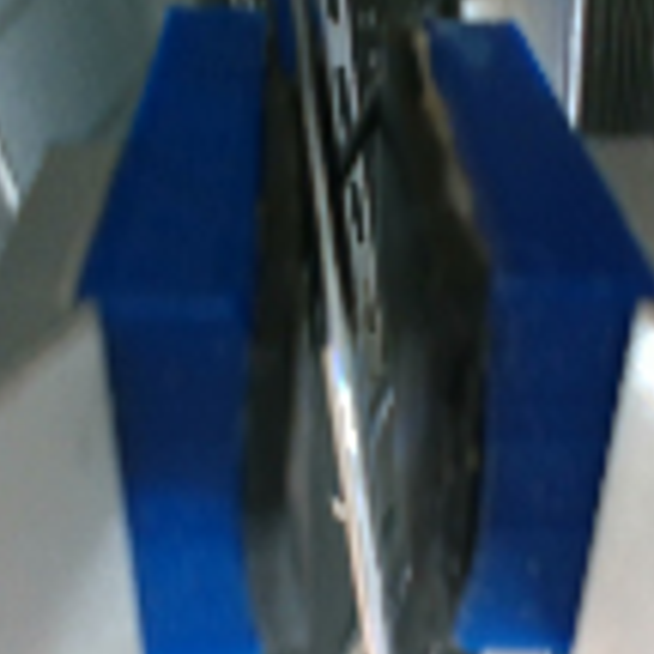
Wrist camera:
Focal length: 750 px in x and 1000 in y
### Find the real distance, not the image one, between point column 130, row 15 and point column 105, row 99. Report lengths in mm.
Around 15mm.

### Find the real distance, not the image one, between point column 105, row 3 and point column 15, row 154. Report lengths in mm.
Around 33mm.

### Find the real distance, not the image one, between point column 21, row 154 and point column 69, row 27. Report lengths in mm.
Around 22mm.

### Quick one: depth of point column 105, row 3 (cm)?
Around 14.6cm.

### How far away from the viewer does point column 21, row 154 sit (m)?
Around 0.129m.

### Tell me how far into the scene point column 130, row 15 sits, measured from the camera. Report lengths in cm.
Around 15.3cm.

